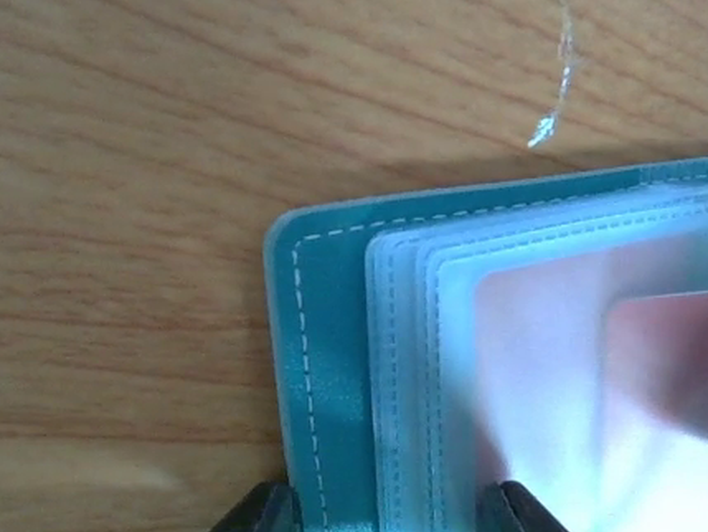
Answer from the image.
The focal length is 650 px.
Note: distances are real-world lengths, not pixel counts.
Operator: Measure the straight-line distance from point (x=159, y=166) to point (x=623, y=245). Roughly is fine.
Robot: Roughly 6 centimeters.
Operator: What's the z-distance of point (x=172, y=417) from the camera? Roughly is fine.
Robot: Estimated at 9 centimeters.
Operator: Estimate the true distance between point (x=695, y=329) and point (x=172, y=417). Roughly is fine.
Robot: About 8 centimeters, straight-line.
Operator: What's the additional depth of point (x=695, y=329) compared with point (x=159, y=166)? Roughly is fine.
Robot: by 2 centimeters
Operator: What's the as-the-crow-flies distance from point (x=581, y=415) to point (x=207, y=76)? Roughly is fine.
Robot: 7 centimeters
Operator: Tell me the distance between the camera and point (x=623, y=245). Roughly is fine.
Robot: About 9 centimeters.
Operator: Can you tell how far point (x=339, y=95) is from the camera? Roughly is fine.
Robot: About 8 centimeters.
